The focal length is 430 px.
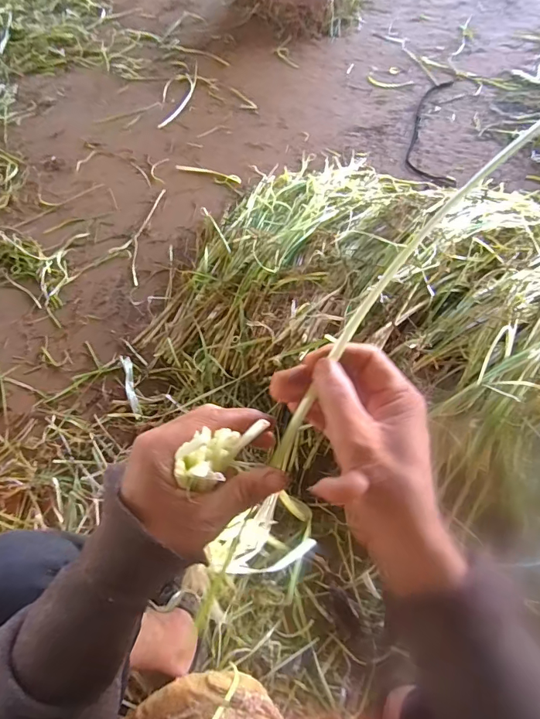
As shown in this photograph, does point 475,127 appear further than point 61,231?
Yes

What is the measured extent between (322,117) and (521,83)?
68.1 centimetres

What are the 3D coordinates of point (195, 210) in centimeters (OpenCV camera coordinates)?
(-20.3, -40.5, 116.9)

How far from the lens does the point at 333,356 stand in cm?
25.5

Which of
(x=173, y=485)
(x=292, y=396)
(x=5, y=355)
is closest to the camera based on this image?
(x=173, y=485)

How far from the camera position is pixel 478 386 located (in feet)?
2.348

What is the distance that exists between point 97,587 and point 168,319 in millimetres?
789

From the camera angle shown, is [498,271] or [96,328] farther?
[96,328]

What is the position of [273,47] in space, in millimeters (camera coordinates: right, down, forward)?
(13, -1142, 1574)

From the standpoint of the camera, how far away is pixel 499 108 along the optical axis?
1366mm

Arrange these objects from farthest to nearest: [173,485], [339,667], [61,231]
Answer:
1. [61,231]
2. [339,667]
3. [173,485]

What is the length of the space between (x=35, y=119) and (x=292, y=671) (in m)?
1.683

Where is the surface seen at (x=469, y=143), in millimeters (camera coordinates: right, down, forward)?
(594, -645, 1282)

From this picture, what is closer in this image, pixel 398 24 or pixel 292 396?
pixel 292 396

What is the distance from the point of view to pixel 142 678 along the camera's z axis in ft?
2.158

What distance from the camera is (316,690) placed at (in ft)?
2.179

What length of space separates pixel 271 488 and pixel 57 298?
98.5 cm

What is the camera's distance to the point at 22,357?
972 mm

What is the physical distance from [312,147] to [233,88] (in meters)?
0.415

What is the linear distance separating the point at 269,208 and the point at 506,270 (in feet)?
1.898

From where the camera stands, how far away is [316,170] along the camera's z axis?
4.030 ft

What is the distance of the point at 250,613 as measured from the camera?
2.271 feet

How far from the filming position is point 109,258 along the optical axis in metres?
1.107
